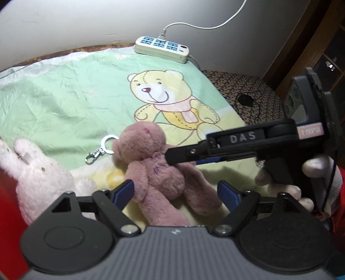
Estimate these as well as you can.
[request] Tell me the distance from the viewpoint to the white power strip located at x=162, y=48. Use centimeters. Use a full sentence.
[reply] Relative to the camera, the white power strip located at x=162, y=48 sits at a depth of 42.5 centimeters.
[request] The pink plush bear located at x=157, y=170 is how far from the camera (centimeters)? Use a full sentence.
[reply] From the lens, the pink plush bear located at x=157, y=170 is about 18.0 centimeters away.
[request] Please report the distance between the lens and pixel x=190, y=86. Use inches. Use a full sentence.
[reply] Pixel x=190, y=86 sits 15.4 inches from the camera.
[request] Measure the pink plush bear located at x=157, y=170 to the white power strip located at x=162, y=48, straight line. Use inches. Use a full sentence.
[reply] The distance of the pink plush bear located at x=157, y=170 from the white power strip located at x=162, y=48 is about 15.9 inches.
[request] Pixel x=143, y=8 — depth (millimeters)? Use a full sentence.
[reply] The estimated depth of pixel x=143, y=8 from the camera is 390 millimeters.
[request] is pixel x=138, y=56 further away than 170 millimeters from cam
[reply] Yes
